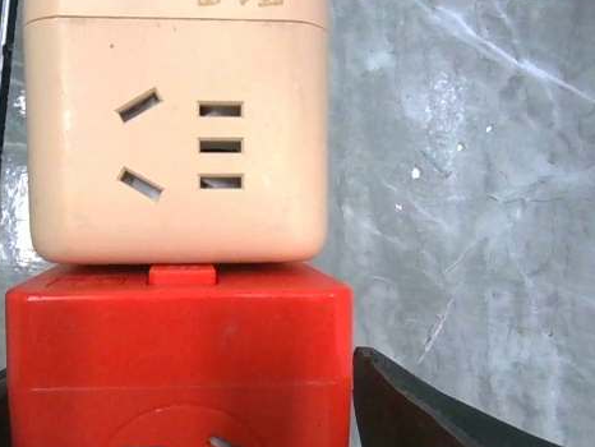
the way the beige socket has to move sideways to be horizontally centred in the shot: right.
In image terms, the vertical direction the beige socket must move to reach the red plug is down.
